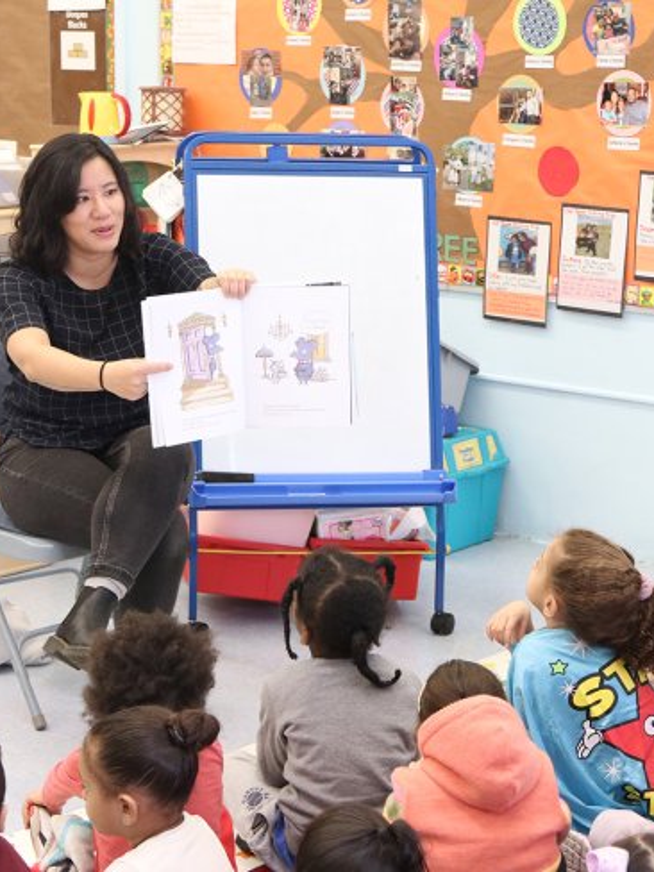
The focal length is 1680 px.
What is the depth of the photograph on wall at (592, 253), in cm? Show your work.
Edge pixels: (595, 207), (589, 313)
Physical span ≈ 31.4 cm
Apparent span = √((595 - 589)² + (313 - 207)²) = 106 px
Depth = focal length × physical span / apparent span = 1680 × 31.4 / 106 = 497.7 cm
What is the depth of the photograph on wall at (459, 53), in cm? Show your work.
Edge pixels: (459, 16), (459, 89)
Physical span ≈ 22.1 cm
Apparent span = 89 - 16 = 73 px
Depth = focal length × physical span / apparent span = 1680 × 22.1 / 73 = 508.6 cm
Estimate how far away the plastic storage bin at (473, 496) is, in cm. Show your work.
Edge pixels: (467, 426), (470, 548)
Physical span ≈ 37.0 cm
Apparent span = √((470 - 467)² + (548 - 426)²) = 122 px
Depth = focal length × physical span / apparent span = 1680 × 37.0 / 122 = 509.5 cm
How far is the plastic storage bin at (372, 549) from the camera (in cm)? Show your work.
Edge pixels: (310, 545), (429, 551)
Physical span ≈ 32.5 cm
Apparent span = √((429 - 310)² + (551 - 545)²) = 119 px
Depth = focal length × physical span / apparent span = 1680 × 32.5 / 119 = 458.8 cm
